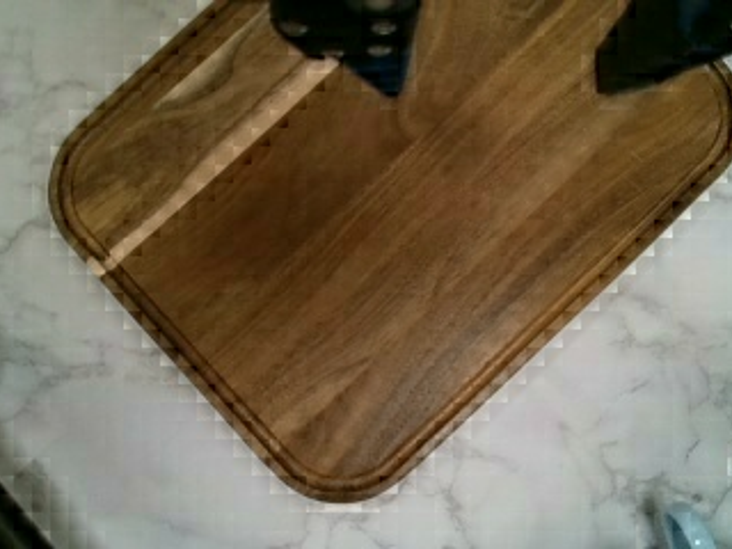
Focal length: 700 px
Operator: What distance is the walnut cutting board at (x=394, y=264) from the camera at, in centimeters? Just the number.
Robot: 45.1
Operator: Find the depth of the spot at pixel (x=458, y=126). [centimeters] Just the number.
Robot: 45.9
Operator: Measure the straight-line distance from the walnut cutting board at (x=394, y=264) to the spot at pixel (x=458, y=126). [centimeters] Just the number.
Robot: 9.9
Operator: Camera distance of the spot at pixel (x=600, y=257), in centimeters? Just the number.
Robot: 44.9
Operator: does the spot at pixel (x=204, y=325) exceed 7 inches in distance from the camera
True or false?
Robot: True.
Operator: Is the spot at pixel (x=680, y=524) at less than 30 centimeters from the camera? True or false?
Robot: False.
